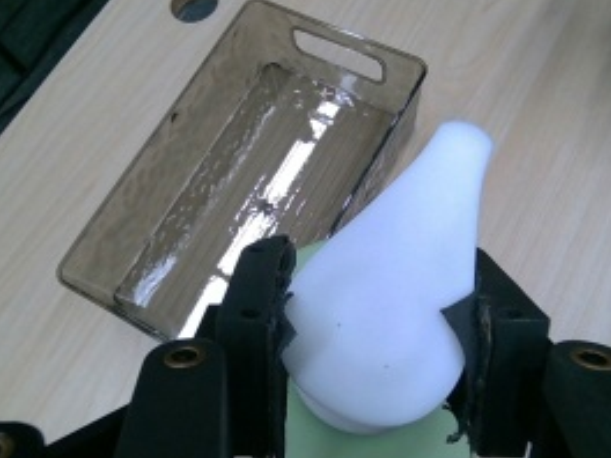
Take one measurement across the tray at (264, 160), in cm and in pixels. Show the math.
Real span ≈ 27.8 cm
Opposite edges: (146, 329), (355, 35)
Span in the image = √((355 − 146)² + (329 − 35)²) = 361 px
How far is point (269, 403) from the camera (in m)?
0.08
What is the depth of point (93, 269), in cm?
37.0
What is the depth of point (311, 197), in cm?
41.9
